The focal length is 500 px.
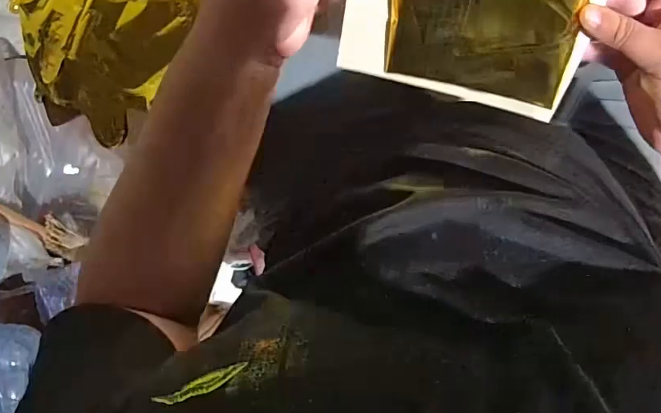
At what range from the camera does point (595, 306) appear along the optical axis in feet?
0.781

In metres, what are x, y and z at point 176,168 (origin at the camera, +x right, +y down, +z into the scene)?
(-0.096, -0.024, 0.299)

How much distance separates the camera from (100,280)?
33.7cm

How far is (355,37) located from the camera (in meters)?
0.330

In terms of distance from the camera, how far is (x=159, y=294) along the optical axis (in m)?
0.352

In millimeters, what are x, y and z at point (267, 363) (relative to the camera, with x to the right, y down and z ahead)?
(-30, 74, 224)

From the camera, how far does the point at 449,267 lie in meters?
0.276

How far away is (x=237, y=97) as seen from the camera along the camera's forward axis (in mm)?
289

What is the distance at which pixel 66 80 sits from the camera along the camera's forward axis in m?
0.428

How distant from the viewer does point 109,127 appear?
0.437 meters

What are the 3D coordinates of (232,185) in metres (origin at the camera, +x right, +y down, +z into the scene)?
(-0.068, -0.015, 0.338)

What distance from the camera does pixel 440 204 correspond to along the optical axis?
11.58 inches
